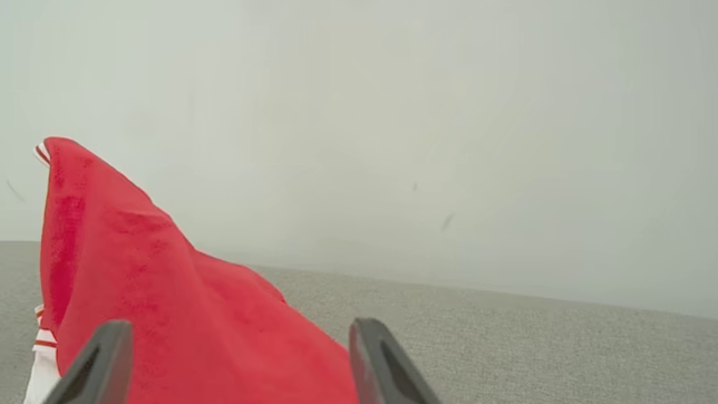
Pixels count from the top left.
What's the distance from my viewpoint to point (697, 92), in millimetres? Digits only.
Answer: 479
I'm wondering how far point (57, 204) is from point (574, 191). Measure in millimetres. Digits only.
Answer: 428
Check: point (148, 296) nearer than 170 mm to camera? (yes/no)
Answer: no
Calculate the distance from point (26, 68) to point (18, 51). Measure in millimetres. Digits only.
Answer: 20
